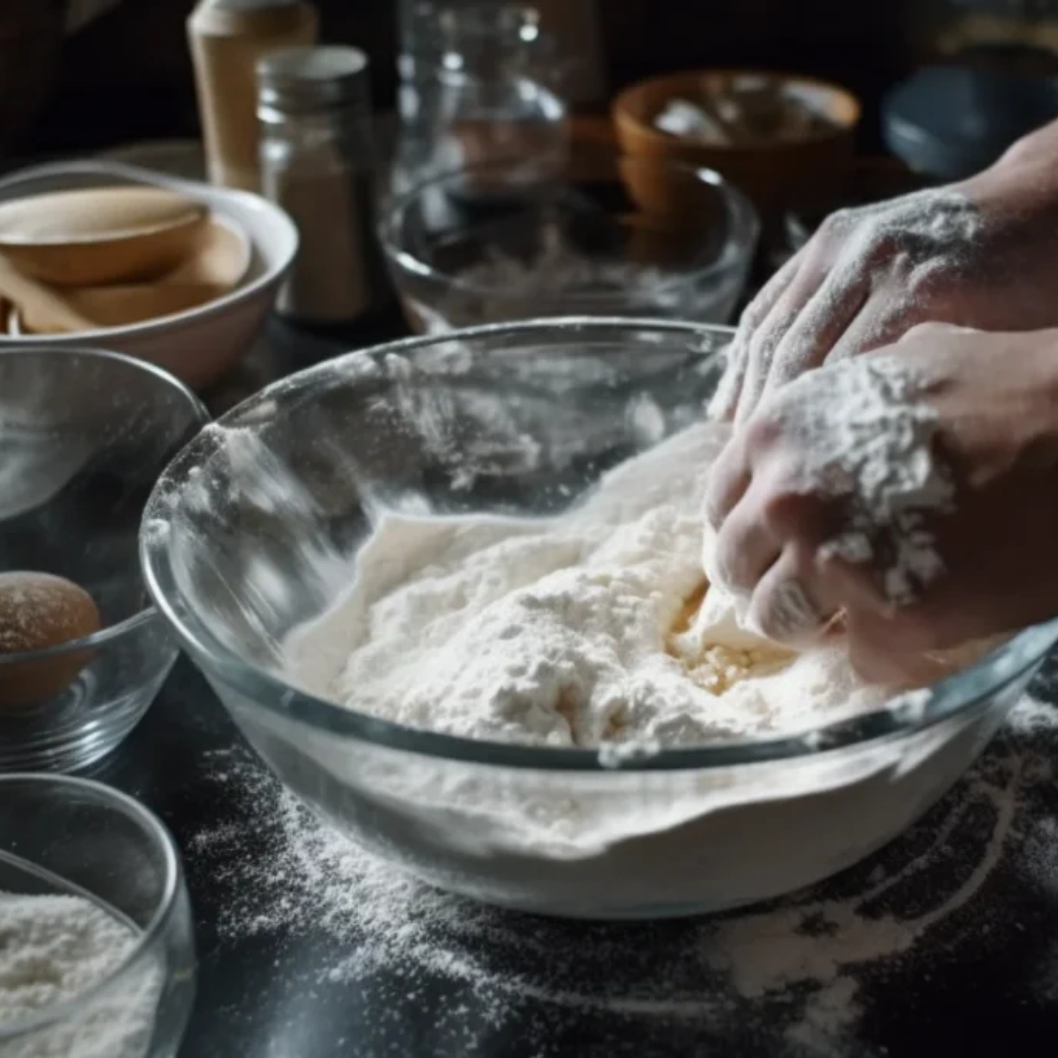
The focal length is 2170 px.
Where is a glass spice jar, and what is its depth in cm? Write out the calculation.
Pixel: (326, 180)
Opposite edges: (309, 50), (338, 322)
Size in the image = sqrt((338 - 309)^2 + (322 - 50)^2) = 274 px
Physical size ≈ 12.7 cm
Depth = focal length * physical size / size in the image = 2170 * 12.7 / 274 = 100.6 cm
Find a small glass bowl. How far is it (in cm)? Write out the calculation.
Pixel: (569, 242)
Opposite edges: (384, 248), (756, 236)
Size in the image = sqrt((756 - 384)^2 + (248 - 236)^2) = 372 px
Physical size ≈ 17.7 cm
Depth = focal length * physical size / size in the image = 2170 * 17.7 / 372 = 103.2 cm
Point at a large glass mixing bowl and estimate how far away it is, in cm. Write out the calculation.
Pixel: (477, 795)
Opposite edges: (199, 440), (871, 852)
Size in the image = sqrt((871 - 199)^2 + (852 - 440)^2) = 788 px
Physical size ≈ 24.4 cm
Depth = focal length * physical size / size in the image = 2170 * 24.4 / 788 = 67.2 cm
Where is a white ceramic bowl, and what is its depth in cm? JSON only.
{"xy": [149, 341], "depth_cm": 88.8}
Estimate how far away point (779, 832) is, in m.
0.643
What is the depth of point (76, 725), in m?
0.745
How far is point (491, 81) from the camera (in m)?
1.123
